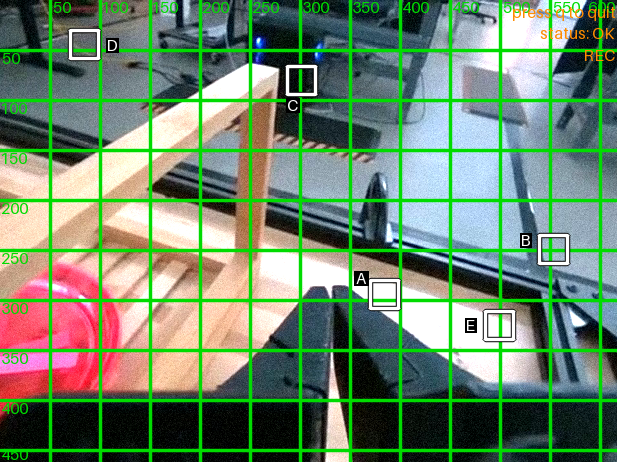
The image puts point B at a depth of 6.5 ft.
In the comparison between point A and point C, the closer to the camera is point A.
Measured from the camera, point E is 1.1 ft away.
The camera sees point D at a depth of 11.1 ft.
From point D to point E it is 13.1 ft.
